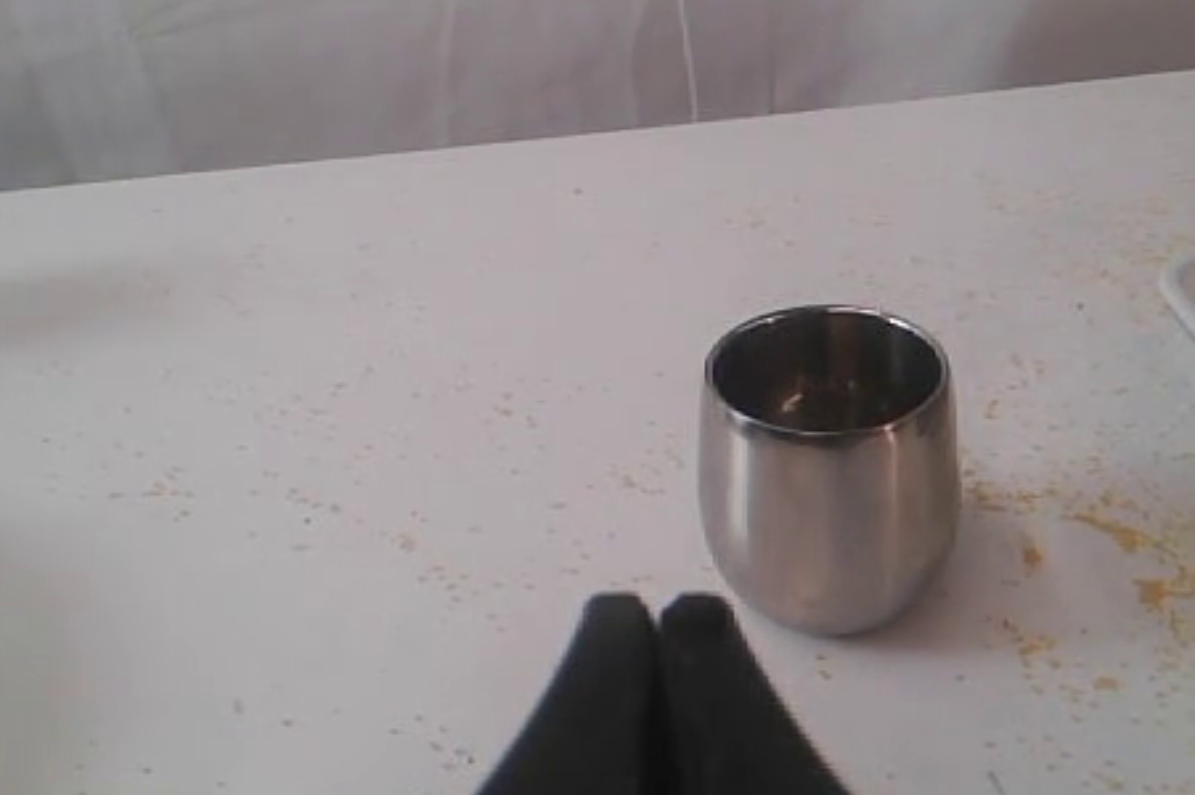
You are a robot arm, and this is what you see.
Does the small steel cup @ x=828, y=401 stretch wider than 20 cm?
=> No
